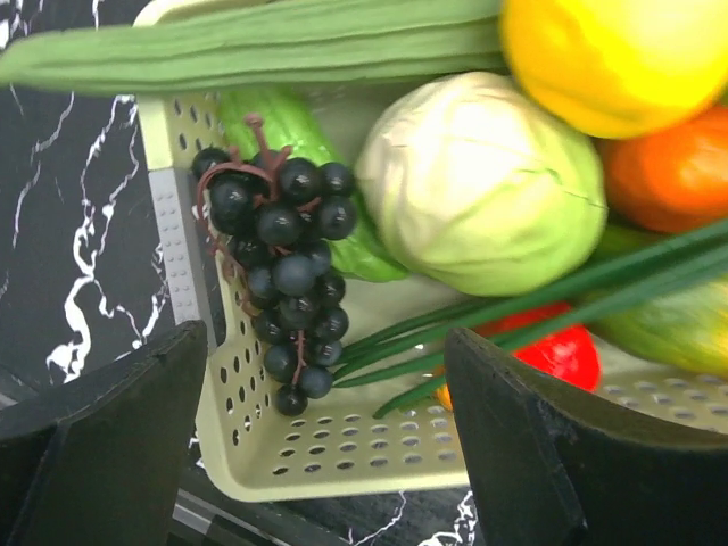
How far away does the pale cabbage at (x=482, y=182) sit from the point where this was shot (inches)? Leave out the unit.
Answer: 6.6
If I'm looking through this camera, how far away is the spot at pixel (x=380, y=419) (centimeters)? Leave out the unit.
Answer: 25.4
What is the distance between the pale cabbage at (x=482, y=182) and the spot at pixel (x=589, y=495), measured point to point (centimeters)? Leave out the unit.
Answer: 11.6
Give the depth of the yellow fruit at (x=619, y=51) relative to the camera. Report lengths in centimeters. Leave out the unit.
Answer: 14.1
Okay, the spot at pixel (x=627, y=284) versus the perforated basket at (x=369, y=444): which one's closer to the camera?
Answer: spot at pixel (x=627, y=284)
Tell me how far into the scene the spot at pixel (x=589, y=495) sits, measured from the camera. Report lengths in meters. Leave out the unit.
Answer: 0.070
